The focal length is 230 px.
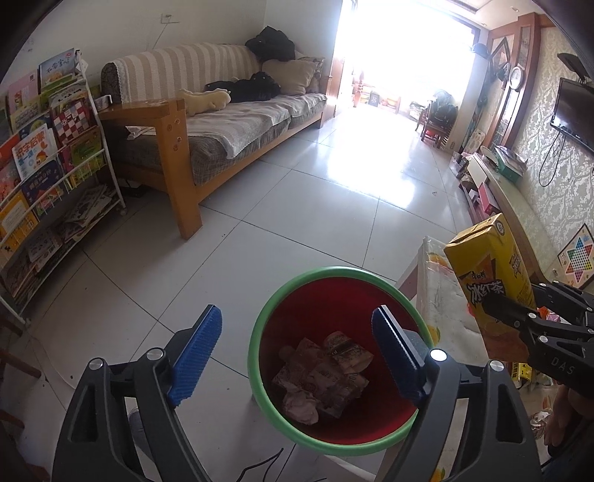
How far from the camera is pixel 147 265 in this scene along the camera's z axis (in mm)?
809

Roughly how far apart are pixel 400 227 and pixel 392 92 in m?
4.111

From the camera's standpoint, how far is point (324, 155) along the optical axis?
165.8cm

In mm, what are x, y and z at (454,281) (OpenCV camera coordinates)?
(309, 64, 371)

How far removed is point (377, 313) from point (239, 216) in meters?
1.028

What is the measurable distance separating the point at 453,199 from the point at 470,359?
177.5 cm

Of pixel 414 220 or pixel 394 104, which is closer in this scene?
pixel 414 220

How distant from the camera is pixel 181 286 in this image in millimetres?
778

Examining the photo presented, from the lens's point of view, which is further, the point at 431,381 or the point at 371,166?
the point at 371,166

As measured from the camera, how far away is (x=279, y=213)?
111.8 cm

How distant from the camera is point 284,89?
154.3cm

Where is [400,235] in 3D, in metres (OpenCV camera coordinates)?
(0.550, -0.075, 1.134)

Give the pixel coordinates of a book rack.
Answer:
[48,178]

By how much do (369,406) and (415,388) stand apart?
1.133 feet

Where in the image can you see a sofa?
(230, 122)

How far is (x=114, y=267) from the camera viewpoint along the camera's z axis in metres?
0.768

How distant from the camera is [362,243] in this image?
105.3 centimetres

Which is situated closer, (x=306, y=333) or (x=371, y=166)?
(x=306, y=333)

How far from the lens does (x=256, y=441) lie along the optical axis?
1.548ft
